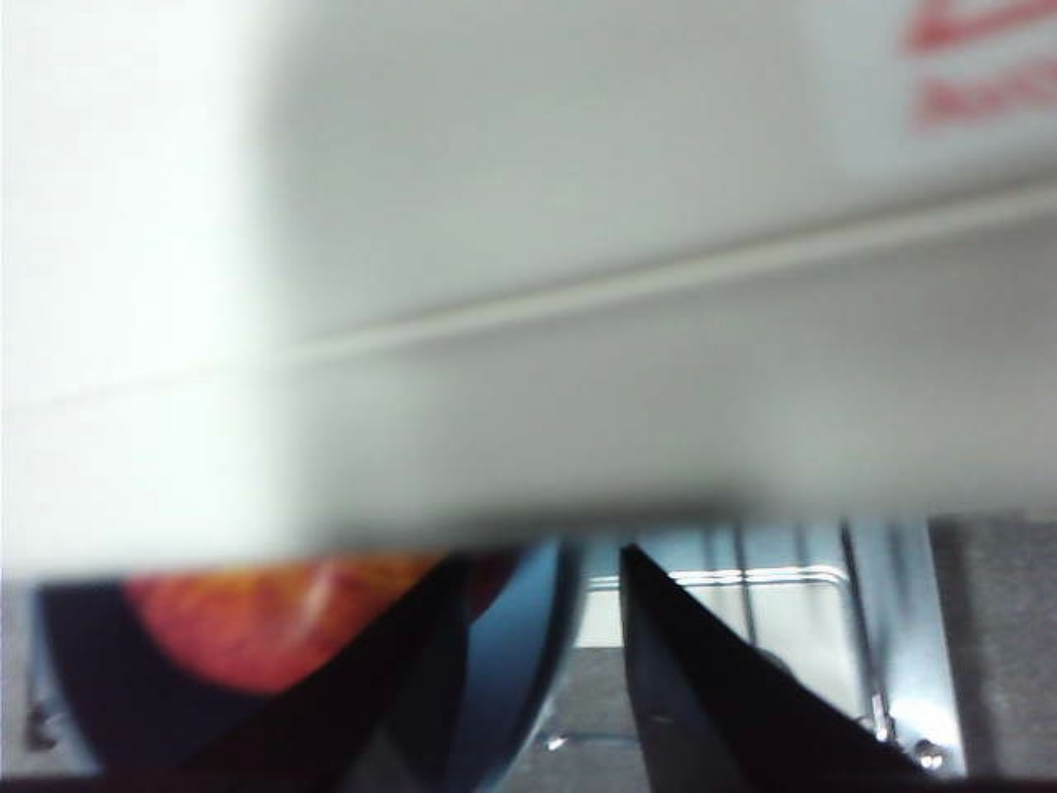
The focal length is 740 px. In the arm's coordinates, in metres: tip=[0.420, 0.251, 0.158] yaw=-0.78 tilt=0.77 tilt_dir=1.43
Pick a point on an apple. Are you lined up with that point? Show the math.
Apple: at (281, 620)
Spot straight below the gripper: (740, 571)
Gap right in the picture ≈ -0.045 m
Gap up in the picture ≈ -0.008 m
Picture right, in the arm's axes = (cos(yaw), sin(yaw)) = (cos(-0.78), sin(-0.78)) = (0.711, -0.703)
Picture up, in the arm's axes = (-sin(yaw), cos(yaw)) = (0.703, 0.711)
Move = gap right × picture right + gap up × picture up = -0.045 × (0.711, -0.703) + (-0.008) × (0.703, 0.711) = (-0.038, 0.026) m
Target = tip + move = (0.420, 0.251) + (-0.038, 0.026) = (0.382, 0.277) m
Distance to move = √((-0.038)² + 0.026²) = 0.046 m
Lined up (within 0.02 m)? 0.046 ≥ 0.02, so no
